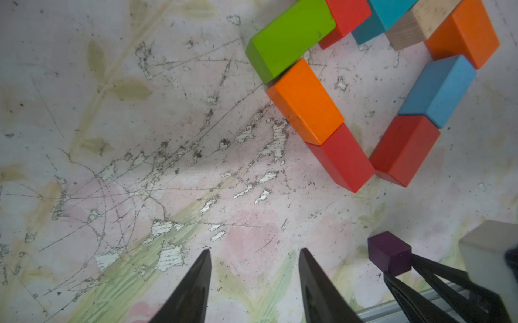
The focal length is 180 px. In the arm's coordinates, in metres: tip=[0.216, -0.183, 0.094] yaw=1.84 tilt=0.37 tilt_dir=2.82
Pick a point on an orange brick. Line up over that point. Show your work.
Orange brick: pixel (299, 95)
Going straight down, the gripper lands at: (237, 199)
Offset right in the image: about 0.046 m
Offset up in the image: about 0.086 m
Image right, in the arm's axes = (cos(yaw), sin(yaw)) = (cos(1.84), sin(1.84)) = (-0.266, 0.964)
Image up, in the arm's axes = (-sin(yaw), cos(yaw)) = (-0.964, -0.266)
Move = offset right * image right + offset up * image up = 0.046 * (-0.266, 0.964) + 0.086 * (-0.964, -0.266) = (-0.095, 0.021) m
Target = tip + move = (0.216, -0.183) + (-0.095, 0.021) = (0.121, -0.162) m
Distance to move = sqrt((-0.095)^2 + 0.021^2) = 0.097 m
Lined up before moving (within 0.02 m)? 0.097 >= 0.02, so no
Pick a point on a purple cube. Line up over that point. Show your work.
Purple cube: pixel (389, 250)
Going straight down, the gripper lands at: (237, 199)
Offset right in the image: about 0.161 m
Offset up in the image: about -0.060 m
Image right, in the arm's axes = (cos(yaw), sin(yaw)) = (cos(1.84), sin(1.84)) = (-0.266, 0.964)
Image up, in the arm's axes = (-sin(yaw), cos(yaw)) = (-0.964, -0.266)
Move = offset right * image right + offset up * image up = 0.161 * (-0.266, 0.964) + (-0.060) * (-0.964, -0.266) = (0.015, 0.171) m
Target = tip + move = (0.216, -0.183) + (0.015, 0.171) = (0.231, -0.012) m
Distance to move = sqrt(0.015^2 + 0.171^2) = 0.172 m
Lined up before moving (within 0.02 m)? 0.172 >= 0.02, so no
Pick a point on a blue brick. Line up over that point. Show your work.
Blue brick: pixel (436, 94)
Going straight down, the gripper lands at: (237, 199)
Offset right in the image: about 0.181 m
Offset up in the image: about 0.091 m
Image right, in the arm's axes = (cos(yaw), sin(yaw)) = (cos(1.84), sin(1.84)) = (-0.266, 0.964)
Image up, in the arm's axes = (-sin(yaw), cos(yaw)) = (-0.964, -0.266)
Move = offset right * image right + offset up * image up = 0.181 * (-0.266, 0.964) + 0.091 * (-0.964, -0.266) = (-0.136, 0.150) m
Target = tip + move = (0.216, -0.183) + (-0.136, 0.150) = (0.080, -0.033) m
Distance to move = sqrt((-0.136)^2 + 0.150^2) = 0.202 m
Lined up before moving (within 0.02 m)? 0.202 >= 0.02, so no
